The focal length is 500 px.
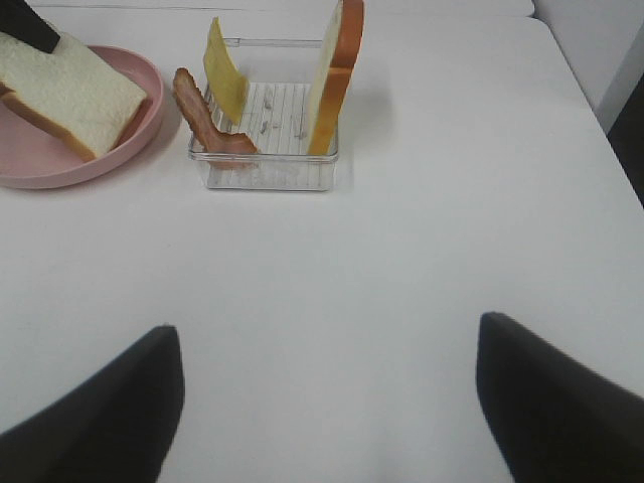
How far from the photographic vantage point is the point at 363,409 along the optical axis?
1.127 feet

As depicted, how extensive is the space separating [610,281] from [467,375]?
0.503 feet

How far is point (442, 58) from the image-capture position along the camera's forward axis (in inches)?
24.15

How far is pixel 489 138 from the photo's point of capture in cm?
52.3

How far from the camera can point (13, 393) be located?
0.351 metres

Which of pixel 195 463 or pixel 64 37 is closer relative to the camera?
pixel 195 463

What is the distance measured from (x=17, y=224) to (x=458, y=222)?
39.0 cm

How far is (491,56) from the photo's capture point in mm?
617

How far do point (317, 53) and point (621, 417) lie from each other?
0.530 meters

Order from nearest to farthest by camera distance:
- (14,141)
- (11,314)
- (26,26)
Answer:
(11,314) < (26,26) < (14,141)

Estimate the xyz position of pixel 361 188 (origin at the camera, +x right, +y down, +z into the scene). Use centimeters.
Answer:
(3.8, -3.3, 47.8)

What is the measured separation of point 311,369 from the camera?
0.361 meters

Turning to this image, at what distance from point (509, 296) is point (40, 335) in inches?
14.19

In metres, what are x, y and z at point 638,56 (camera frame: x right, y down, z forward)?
(0.311, -0.163, 0.498)

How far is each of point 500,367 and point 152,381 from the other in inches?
2.81

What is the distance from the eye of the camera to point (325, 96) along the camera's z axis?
17.19 inches

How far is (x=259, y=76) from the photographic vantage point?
1.912ft

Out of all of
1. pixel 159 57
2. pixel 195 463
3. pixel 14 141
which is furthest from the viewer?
pixel 159 57

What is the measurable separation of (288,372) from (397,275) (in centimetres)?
12.0

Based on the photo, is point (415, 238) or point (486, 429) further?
point (415, 238)

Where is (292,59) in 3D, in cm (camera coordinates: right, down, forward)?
(-3.3, -18.2, 56.4)

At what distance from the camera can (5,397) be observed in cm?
35.0
